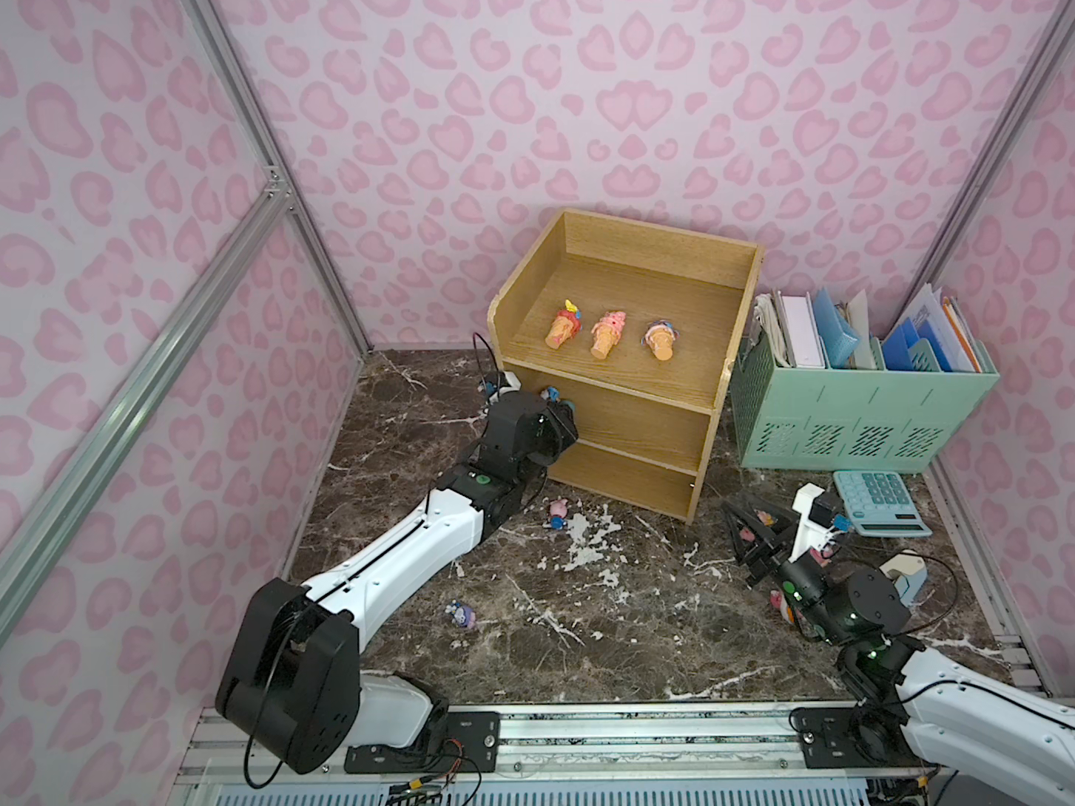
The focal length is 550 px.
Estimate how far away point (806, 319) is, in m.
0.901
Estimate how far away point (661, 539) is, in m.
0.943
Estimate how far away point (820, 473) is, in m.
1.020
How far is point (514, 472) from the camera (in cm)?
64.4
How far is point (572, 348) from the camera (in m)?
0.789
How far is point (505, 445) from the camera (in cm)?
63.5
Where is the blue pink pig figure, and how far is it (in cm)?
(558, 508), 95.3 cm
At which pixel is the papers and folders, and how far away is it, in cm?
(811, 330), 88.1 cm
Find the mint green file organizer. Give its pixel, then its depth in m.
(788, 417), 0.909 m
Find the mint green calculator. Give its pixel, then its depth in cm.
(881, 503), 96.2 cm
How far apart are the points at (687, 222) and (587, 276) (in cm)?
28.2
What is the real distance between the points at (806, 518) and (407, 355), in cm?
92.0
